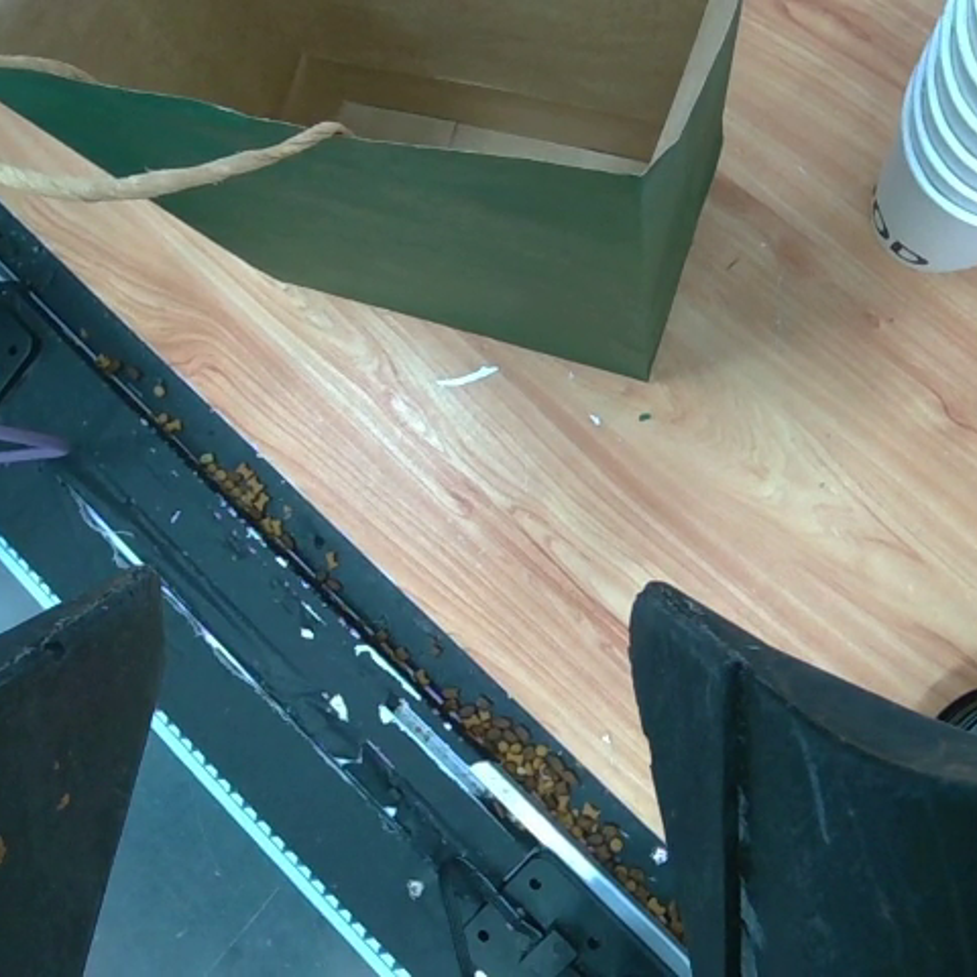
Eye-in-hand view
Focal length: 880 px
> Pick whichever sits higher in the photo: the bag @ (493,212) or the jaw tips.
the bag @ (493,212)
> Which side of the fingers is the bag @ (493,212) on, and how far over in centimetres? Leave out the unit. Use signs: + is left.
-2.3
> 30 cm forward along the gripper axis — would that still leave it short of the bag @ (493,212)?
no
